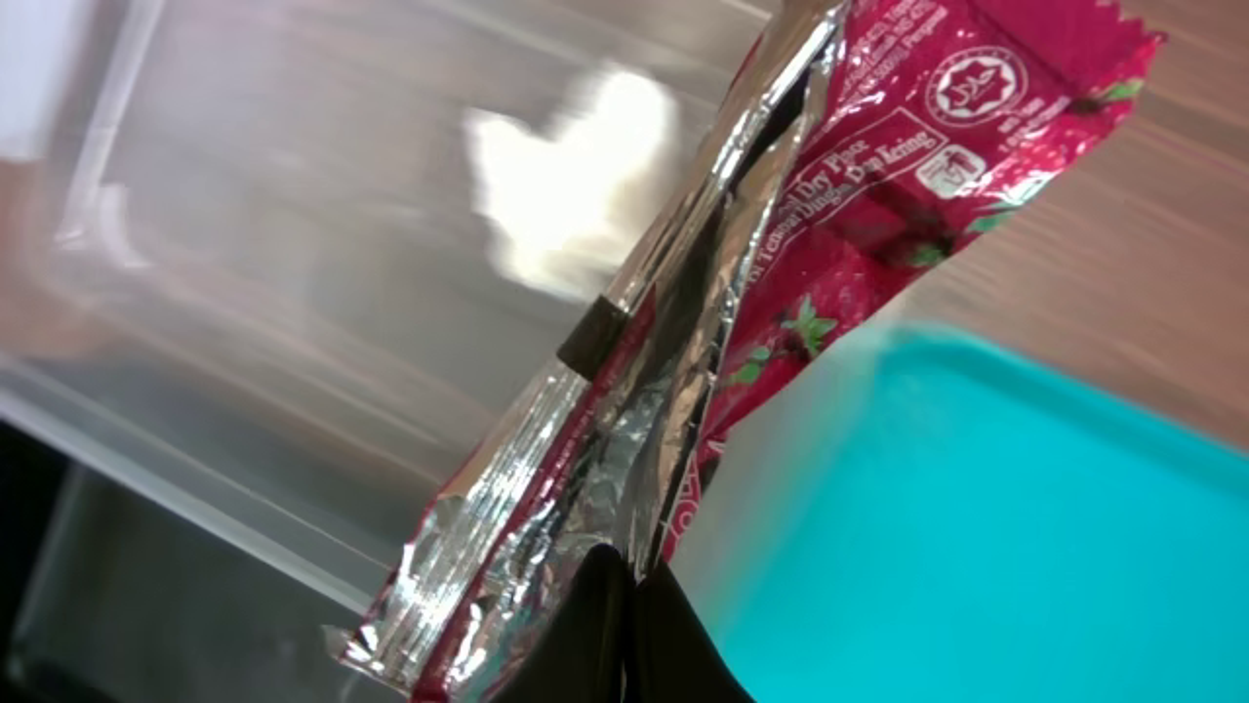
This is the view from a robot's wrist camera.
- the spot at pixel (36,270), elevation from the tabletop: 0 centimeters
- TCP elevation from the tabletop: 16 centimeters
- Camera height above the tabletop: 25 centimeters
